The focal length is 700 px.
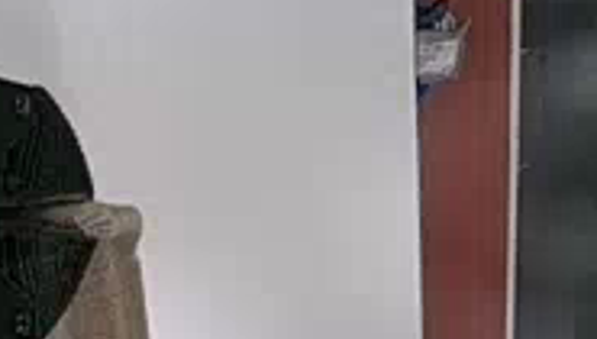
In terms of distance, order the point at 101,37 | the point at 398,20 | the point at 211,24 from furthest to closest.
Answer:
the point at 398,20 > the point at 211,24 > the point at 101,37

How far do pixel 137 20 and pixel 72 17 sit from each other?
3.5 cm

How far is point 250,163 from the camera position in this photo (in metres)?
0.408

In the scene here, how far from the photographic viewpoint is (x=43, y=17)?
0.973ft

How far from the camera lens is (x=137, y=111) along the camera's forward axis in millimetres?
340

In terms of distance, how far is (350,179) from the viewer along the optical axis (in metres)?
0.495

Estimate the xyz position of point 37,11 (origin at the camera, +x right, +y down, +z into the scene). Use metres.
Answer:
(-0.107, -0.064, 0.294)

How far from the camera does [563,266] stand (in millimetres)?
3889

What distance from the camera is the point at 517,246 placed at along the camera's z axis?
324.9 cm

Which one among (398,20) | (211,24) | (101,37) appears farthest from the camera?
(398,20)

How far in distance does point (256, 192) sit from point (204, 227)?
0.149 feet

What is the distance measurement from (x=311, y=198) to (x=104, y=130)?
0.555 feet

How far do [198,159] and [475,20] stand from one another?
2.449 metres

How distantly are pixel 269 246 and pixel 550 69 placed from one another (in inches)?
130.28

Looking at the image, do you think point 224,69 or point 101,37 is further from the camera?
point 224,69

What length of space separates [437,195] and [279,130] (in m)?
2.147

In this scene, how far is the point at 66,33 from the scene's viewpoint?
305 millimetres

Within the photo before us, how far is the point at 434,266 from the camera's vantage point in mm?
2548

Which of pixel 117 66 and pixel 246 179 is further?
pixel 246 179

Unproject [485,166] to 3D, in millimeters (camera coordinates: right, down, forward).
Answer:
(772, -11, 2863)

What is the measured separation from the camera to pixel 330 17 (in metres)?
0.459

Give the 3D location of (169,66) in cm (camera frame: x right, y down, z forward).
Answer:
(-6.4, -5.1, 35.4)
